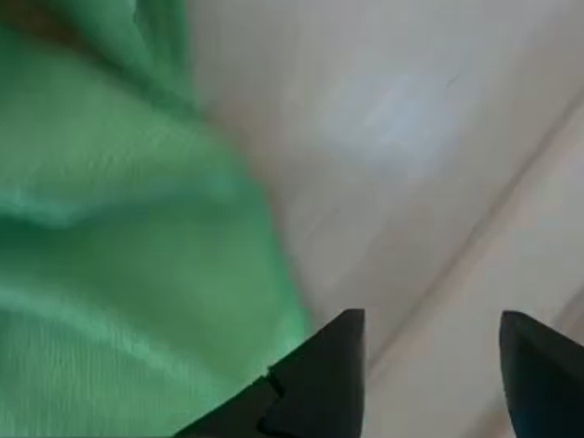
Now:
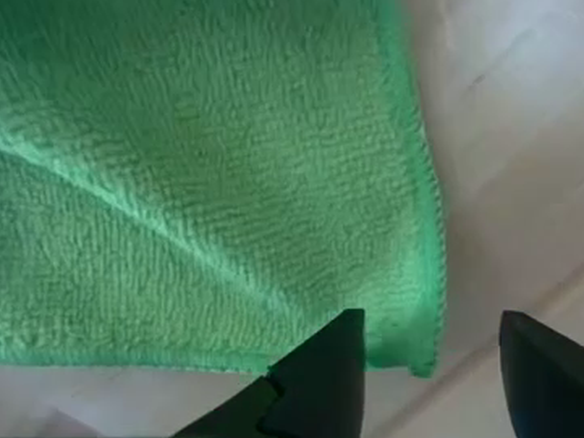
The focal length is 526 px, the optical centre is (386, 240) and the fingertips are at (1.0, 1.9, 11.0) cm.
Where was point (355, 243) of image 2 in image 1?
[251, 339]
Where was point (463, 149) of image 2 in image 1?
[313, 270]
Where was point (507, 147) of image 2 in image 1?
[339, 266]
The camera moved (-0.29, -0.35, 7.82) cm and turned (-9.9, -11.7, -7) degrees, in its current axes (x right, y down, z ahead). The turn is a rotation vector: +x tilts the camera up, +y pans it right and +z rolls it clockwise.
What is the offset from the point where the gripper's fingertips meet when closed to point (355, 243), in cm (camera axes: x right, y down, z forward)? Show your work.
Match in image 1: (251, 339)
Lens distortion: small
Corrected for the turn = (251, 339) rotated by (9.9, 11.7, 7) degrees = (357, 235)
Shift in y = 235 − 243 = -8 px, too small to triangulate
Depth ≈ 11.7 cm
Right of the camera = (x − centre x) × depth ÷ focal length = (355 − 386) × 11.7 ÷ 526 = -0.7 cm
Down from the camera = (y − centre y) × depth ÷ focal length = (243 − 240) × 11.7 ÷ 526 = 0.1 cm
From the fingertips = (right, down, depth) − fingertips = (-0.7, 0.1, 11.7) − (1.0, 1.9, 11.0) = (-1.7, -1.8, 0.7) cm
Would the fingertips close on that exact spot? maybe
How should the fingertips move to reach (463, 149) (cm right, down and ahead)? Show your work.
Match in image 1: (313, 270)
Lens distortion: small
Corrected for the turn = (313, 270) rotated by (9.9, 11.7, 7) degrees = (423, 176)
Shift in x = 423 − 463 = -40 px
Pixels from centre = 423 − 386 = 37 px
Depth = (focal length × move right − pixels from centre × move ahead) ÷ shift = (526 × (-0.29) − 37 × 7.82) ÷ (-40) = (-152.54 − 289.34) ÷ (-40) = -441.88 ÷ (-40) = 11.0 cm
Right of the camera = (x − centre x) × depth ÷ focal length = (463 − 386) × 11.0 ÷ 526 = 1.6 cm
Down from the camera = (y − centre y) × depth ÷ focal length = (149 − 240) × 11.0 ÷ 526 = -1.9 cm
From the fingertips = (right, down, depth) − fingertips = (1.6, -1.9, 11.0) − (1.0, 1.9, 11.0) = (0.6, -3.8, 0.0) cm
Would the fingertips close on that exact spot? no
